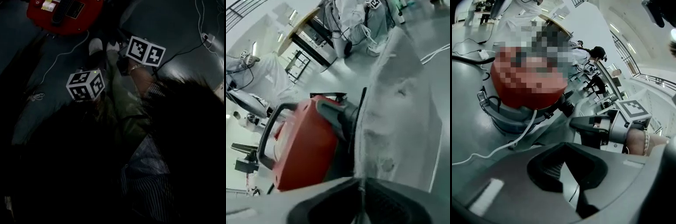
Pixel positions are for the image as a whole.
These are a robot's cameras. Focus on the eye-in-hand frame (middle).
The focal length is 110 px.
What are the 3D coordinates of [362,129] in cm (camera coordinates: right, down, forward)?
(2.5, 1.8, 11.8)

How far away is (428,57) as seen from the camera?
1.762ft

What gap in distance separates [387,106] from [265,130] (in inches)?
8.66

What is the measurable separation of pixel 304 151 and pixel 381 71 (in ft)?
0.47

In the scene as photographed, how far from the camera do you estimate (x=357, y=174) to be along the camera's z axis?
10.5 cm

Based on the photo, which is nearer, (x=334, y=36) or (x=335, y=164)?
(x=335, y=164)

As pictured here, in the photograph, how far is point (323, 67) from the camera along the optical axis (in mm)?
2094

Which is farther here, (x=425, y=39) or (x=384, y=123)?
(x=425, y=39)

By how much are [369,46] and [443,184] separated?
1181mm

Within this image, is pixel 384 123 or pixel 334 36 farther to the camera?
pixel 334 36

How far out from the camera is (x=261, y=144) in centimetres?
20.5

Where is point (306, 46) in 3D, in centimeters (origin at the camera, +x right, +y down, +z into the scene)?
(-51.6, -101.0, 168.1)

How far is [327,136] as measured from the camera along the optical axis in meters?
0.17

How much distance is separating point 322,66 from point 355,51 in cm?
98.4

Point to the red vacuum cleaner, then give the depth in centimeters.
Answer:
[306,143], 15.7 centimeters

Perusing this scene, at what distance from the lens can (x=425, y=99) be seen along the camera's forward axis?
0.14m

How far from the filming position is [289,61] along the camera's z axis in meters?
4.10

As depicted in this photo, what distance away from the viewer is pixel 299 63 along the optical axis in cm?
412.2
